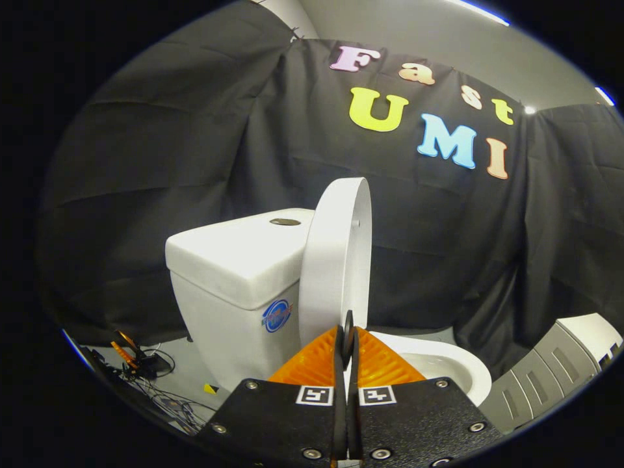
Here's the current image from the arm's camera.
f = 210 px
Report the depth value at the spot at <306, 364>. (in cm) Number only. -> 9.1
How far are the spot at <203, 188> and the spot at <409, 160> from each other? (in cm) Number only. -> 98.7
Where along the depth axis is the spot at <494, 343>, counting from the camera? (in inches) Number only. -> 27.3
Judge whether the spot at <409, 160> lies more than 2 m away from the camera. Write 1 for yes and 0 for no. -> 0
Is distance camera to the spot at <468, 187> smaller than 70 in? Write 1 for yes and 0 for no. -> 1
